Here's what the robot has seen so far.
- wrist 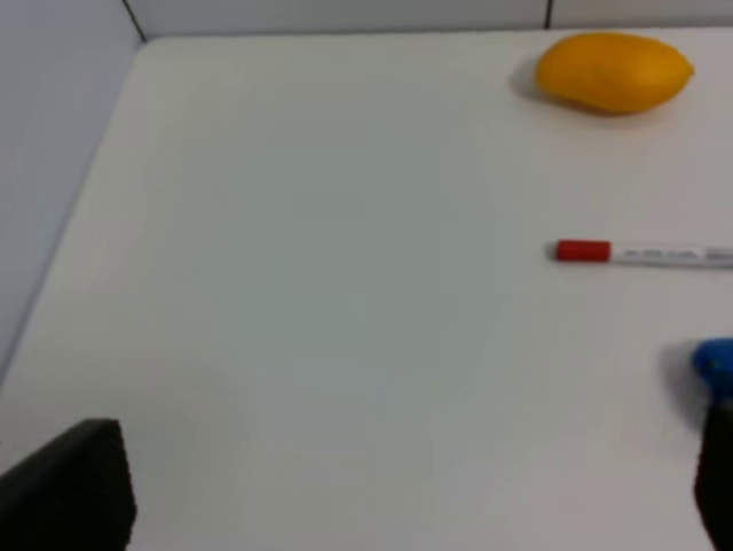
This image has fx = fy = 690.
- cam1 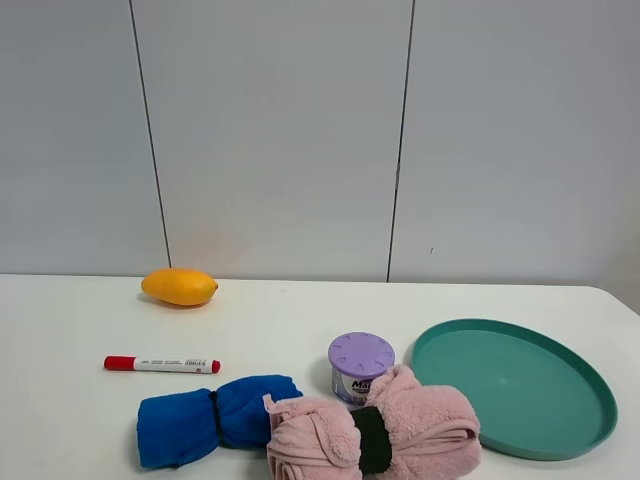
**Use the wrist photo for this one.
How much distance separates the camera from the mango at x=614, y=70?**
547mm

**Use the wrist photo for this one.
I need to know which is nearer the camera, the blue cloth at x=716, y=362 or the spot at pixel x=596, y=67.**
the blue cloth at x=716, y=362

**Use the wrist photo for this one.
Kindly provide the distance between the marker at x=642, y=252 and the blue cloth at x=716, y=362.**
99mm

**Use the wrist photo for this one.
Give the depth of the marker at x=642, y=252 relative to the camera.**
511mm

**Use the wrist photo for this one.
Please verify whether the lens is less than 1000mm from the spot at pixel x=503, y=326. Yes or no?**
yes

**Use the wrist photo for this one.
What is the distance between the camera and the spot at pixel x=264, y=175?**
580mm

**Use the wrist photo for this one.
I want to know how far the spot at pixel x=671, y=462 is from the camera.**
434mm

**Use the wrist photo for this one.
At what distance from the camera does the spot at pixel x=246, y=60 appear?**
656mm

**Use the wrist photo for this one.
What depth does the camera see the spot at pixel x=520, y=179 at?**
561mm

